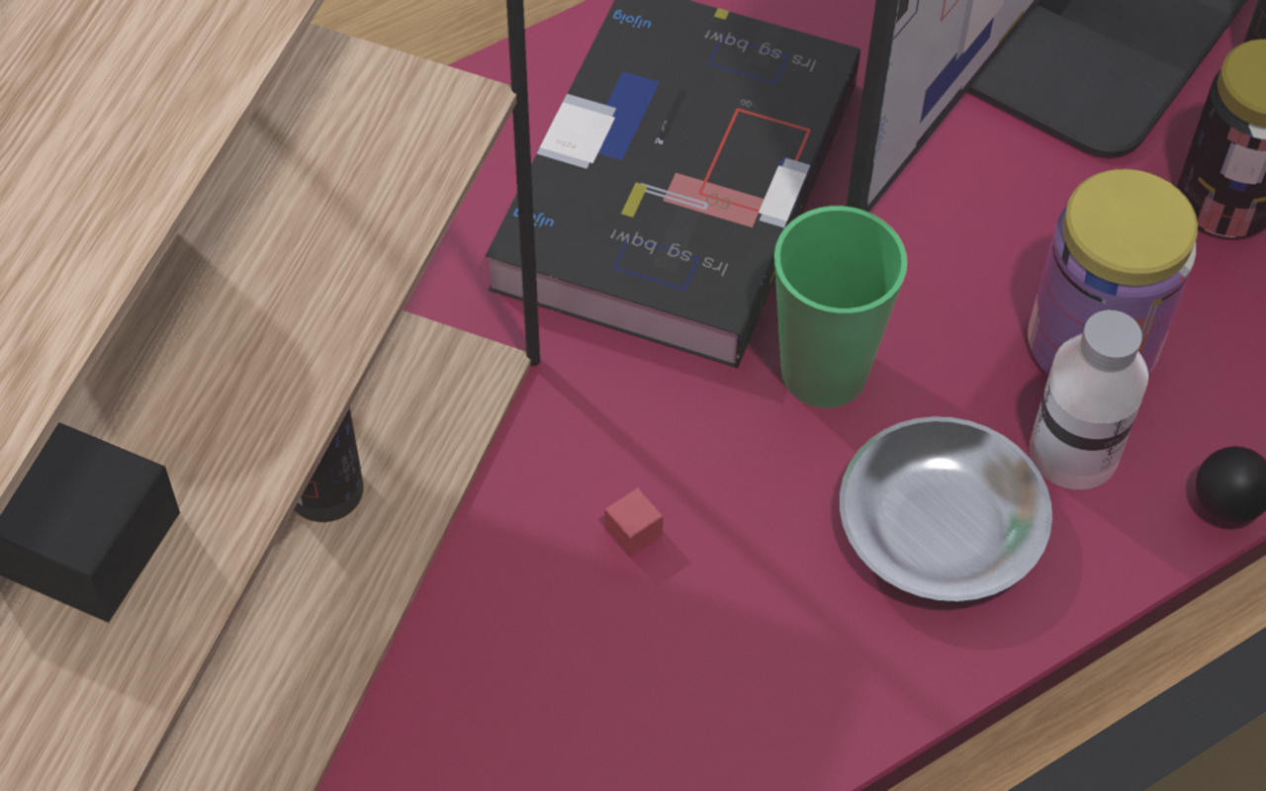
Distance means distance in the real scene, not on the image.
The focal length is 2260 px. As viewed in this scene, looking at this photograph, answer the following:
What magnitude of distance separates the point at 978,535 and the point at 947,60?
0.26 metres

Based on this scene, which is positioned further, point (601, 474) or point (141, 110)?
point (601, 474)

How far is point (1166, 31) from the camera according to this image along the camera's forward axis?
1440 mm

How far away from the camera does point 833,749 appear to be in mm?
1181

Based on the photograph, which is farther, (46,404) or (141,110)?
(141,110)

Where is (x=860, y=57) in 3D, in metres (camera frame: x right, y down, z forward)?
(0.145, -0.215, 1.439)

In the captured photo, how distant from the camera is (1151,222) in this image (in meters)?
1.22

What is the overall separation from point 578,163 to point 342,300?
1.104ft

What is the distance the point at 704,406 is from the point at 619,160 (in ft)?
0.54

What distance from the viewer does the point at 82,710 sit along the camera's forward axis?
927 millimetres

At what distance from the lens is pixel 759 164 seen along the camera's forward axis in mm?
1347

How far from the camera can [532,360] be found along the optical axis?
1304 mm

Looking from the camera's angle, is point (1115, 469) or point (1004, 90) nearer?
point (1115, 469)

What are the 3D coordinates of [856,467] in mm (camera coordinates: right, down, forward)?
(123, 40, 1250)

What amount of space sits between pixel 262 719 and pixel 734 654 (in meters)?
0.25

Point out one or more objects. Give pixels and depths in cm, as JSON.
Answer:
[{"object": "book", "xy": [678, 173], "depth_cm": 134.3}, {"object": "cup", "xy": [838, 277], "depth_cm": 127.7}]

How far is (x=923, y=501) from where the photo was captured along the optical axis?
4.128ft

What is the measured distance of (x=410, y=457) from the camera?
4.160 ft
